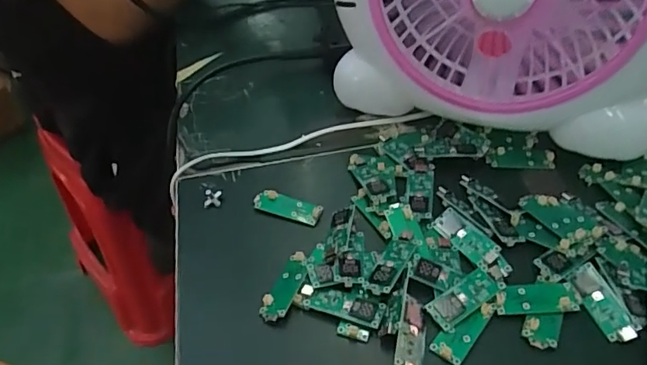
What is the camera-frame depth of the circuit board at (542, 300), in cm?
31.2
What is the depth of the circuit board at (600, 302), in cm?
30.9
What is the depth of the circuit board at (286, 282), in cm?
33.3
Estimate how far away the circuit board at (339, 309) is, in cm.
31.9
